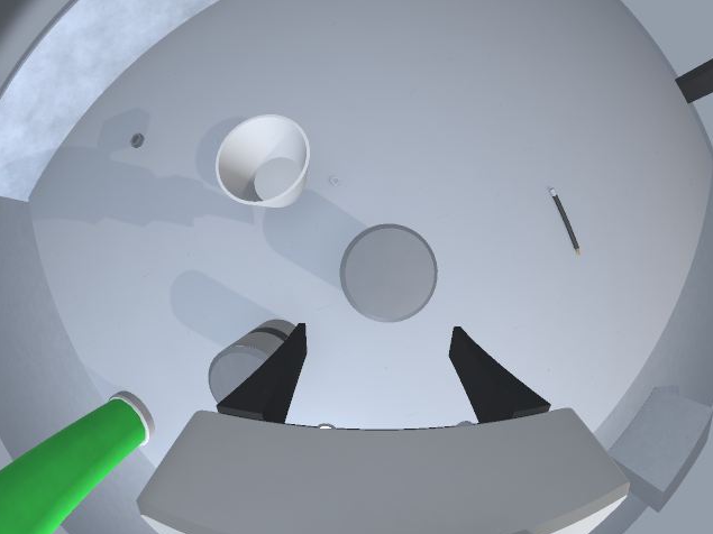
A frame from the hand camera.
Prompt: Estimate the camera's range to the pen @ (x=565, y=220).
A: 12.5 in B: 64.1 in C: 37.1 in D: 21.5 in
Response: A

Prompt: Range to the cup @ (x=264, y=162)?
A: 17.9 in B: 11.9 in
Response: B

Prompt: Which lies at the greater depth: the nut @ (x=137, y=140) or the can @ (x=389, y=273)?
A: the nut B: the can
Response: A

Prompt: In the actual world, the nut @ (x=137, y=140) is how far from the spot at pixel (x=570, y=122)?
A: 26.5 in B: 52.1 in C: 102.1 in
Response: A

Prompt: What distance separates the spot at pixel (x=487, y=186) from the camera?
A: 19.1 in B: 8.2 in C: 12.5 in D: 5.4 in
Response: C

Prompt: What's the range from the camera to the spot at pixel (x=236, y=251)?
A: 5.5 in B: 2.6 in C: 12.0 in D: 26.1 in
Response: C

